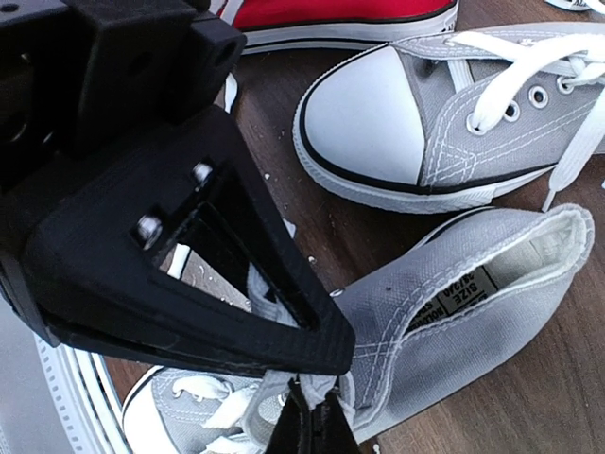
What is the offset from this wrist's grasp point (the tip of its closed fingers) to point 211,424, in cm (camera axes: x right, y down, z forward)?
(-4.2, 2.9, 2.0)

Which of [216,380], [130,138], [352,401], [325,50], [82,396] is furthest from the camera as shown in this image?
[82,396]

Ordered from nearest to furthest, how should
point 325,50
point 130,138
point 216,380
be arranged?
1. point 130,138
2. point 216,380
3. point 325,50

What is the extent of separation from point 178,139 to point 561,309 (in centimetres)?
17.4

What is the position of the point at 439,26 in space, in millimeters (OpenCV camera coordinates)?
(71, -107, 140)

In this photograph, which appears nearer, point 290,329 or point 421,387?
point 290,329

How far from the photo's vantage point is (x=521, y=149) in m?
0.103

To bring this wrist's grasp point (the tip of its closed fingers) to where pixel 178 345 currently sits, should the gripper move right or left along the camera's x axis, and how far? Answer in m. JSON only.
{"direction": "left", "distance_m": 0.028}

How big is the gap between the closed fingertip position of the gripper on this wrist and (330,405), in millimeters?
18

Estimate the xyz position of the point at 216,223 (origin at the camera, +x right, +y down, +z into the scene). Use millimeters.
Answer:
(-27, 0, 92)

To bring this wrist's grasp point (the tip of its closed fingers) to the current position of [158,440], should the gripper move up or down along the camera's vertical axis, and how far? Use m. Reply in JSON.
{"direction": "down", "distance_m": 0.058}

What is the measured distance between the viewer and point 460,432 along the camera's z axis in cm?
12.7

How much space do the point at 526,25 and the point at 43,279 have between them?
191 millimetres

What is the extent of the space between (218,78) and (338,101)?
65 millimetres

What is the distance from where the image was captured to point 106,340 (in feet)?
0.205

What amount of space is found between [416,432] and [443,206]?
4.51 inches

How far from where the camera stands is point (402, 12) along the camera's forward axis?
0.135 m

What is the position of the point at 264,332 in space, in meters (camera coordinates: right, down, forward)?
(-0.009, 0.024, 0.068)

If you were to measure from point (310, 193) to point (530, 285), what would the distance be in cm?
11.7

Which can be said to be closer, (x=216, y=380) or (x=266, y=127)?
(x=216, y=380)

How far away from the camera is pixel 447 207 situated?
129mm

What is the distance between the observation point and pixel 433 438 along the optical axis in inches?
5.15

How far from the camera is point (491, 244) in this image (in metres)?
0.086

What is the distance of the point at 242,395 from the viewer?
10.8 centimetres

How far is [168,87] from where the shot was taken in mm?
65

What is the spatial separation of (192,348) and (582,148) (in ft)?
0.475

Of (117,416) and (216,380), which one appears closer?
(216,380)
